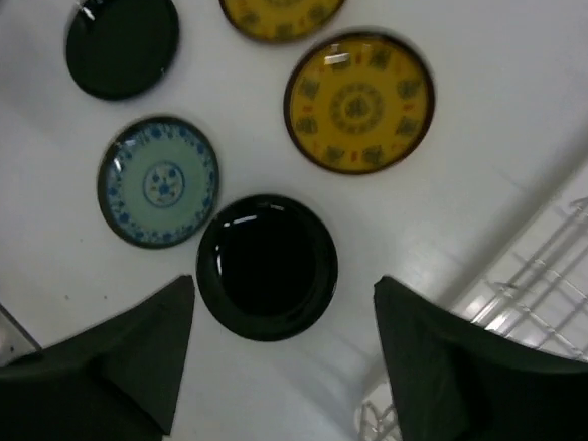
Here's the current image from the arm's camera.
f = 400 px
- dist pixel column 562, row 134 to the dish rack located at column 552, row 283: 5.5 in
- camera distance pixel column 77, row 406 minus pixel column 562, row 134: -12.0 in
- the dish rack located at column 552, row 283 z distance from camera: 13.8 in
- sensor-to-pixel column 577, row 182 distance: 14.0 in
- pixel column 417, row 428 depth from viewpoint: 4.0 in
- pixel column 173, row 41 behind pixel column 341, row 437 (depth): 2.4 in
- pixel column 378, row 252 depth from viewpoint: 15.6 in
